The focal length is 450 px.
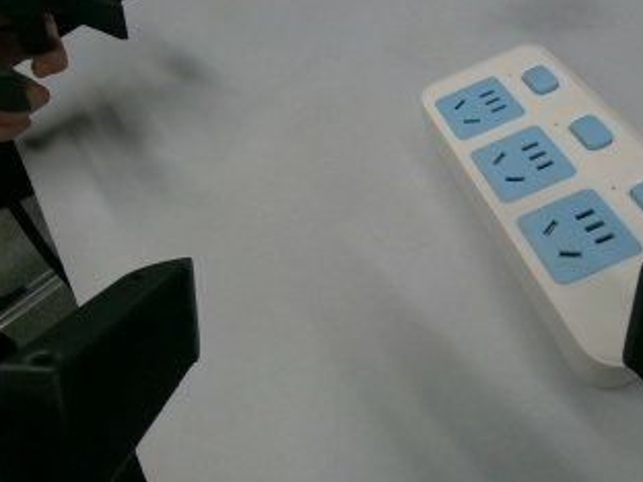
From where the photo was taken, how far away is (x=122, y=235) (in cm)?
30.0

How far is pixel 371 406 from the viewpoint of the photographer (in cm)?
18.5

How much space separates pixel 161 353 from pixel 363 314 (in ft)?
0.448

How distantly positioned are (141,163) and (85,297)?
10.5 cm

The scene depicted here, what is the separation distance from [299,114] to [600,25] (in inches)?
7.63

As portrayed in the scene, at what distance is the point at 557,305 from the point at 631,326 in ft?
0.218

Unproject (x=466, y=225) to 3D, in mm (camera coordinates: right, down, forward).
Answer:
(71, -8, 213)

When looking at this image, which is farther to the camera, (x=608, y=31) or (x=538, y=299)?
(x=608, y=31)

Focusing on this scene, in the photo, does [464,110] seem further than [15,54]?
No

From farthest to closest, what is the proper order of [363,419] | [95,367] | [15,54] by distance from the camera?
[15,54], [363,419], [95,367]

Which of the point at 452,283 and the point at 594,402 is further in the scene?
the point at 452,283

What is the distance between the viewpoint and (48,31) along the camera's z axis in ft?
1.059

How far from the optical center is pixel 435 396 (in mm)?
177

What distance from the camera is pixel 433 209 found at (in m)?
0.225

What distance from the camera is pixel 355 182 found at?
25.3cm

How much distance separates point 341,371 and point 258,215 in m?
0.110

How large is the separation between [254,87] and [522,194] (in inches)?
8.98

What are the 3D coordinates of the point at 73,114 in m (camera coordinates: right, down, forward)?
(-0.215, -0.111, 0.409)

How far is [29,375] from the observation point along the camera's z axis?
59 millimetres

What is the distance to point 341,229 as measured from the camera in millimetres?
239

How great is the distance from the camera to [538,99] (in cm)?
20.2

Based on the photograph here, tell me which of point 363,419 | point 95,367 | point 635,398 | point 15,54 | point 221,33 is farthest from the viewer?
point 221,33

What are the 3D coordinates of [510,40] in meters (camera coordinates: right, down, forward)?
(0.120, -0.128, 0.273)
